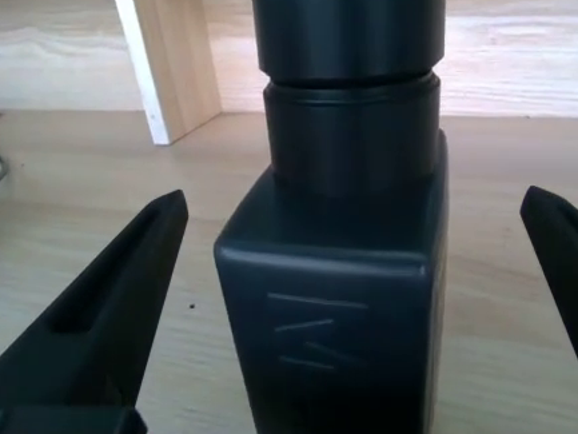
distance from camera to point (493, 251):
216 millimeters
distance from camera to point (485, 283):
196 millimeters
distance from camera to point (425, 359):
65 millimeters
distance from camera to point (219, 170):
352 millimeters
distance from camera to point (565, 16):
326 millimeters
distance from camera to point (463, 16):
354 millimeters
